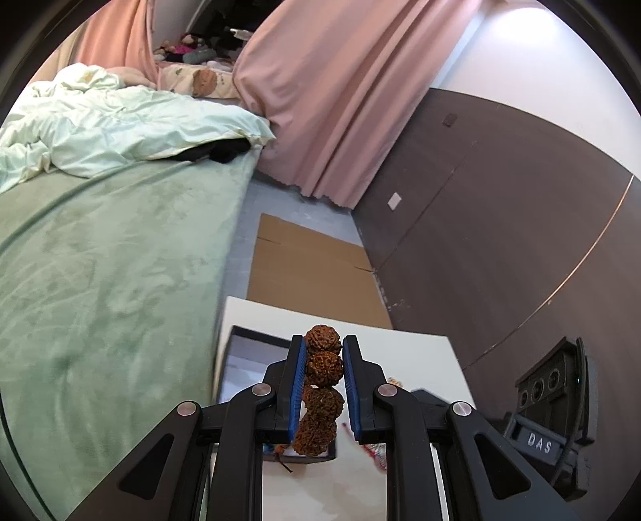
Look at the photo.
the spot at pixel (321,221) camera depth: 5.1 ft
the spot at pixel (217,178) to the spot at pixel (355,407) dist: 1.9 ft
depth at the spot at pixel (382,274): 4.3 ft
